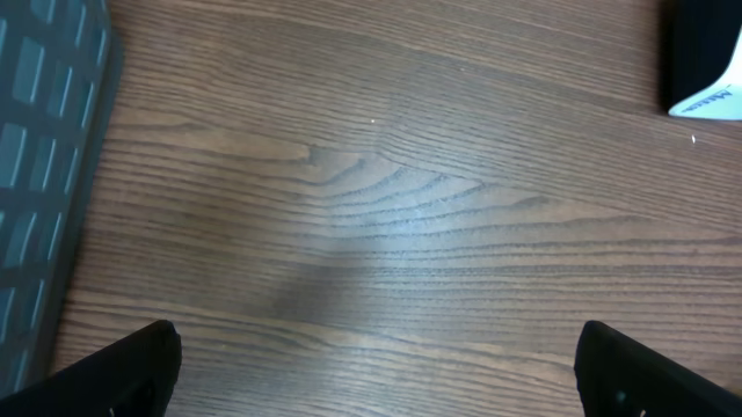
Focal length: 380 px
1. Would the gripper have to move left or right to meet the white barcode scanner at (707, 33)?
right
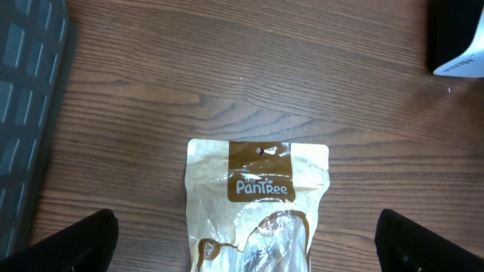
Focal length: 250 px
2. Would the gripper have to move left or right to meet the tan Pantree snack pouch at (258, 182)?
right
